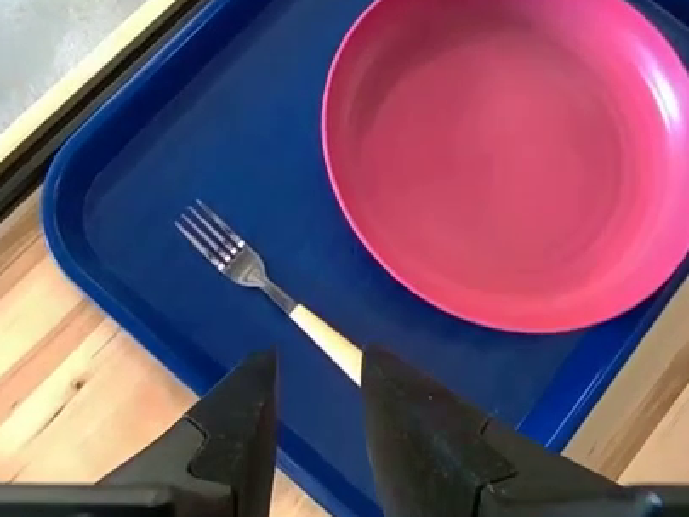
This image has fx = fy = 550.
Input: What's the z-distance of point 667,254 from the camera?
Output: Approx. 369 mm
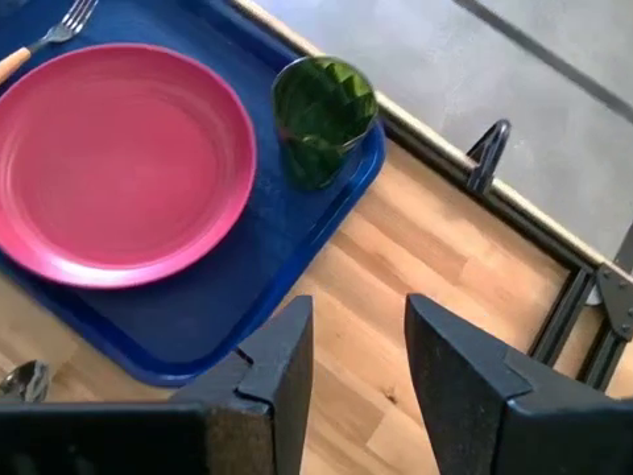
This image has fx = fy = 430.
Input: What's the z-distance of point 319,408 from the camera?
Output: Approx. 394 mm
